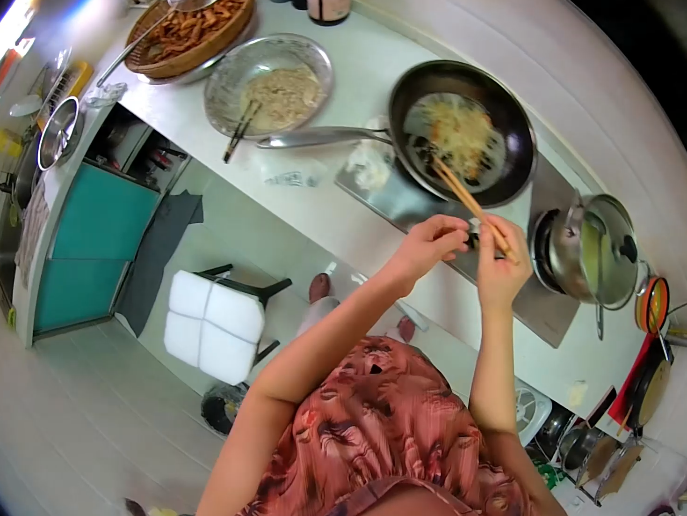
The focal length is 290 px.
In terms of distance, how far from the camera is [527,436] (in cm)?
105.8

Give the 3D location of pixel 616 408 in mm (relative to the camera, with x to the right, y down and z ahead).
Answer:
(1074, 611, 623)

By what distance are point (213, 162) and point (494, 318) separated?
2.069 ft

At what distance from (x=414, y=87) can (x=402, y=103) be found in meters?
0.058

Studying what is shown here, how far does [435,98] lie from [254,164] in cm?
40.8

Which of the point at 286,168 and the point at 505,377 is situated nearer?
the point at 505,377

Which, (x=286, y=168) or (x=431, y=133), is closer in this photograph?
(x=431, y=133)

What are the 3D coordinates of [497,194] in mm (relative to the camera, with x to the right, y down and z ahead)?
(310, -130, 515)

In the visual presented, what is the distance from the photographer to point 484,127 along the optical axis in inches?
20.21

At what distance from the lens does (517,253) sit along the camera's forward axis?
292 millimetres

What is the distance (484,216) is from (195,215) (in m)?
1.364

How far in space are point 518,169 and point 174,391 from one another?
1.797 meters

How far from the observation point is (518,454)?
250 millimetres

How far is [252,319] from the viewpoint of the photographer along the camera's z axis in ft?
2.738

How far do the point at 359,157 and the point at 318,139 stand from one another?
130mm

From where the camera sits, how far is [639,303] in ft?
1.885

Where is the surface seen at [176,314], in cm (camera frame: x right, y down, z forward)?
(-55.3, 18.1, 82.1)

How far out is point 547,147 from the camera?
598 millimetres

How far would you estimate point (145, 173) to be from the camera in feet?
3.832

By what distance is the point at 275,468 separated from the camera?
7.96 inches
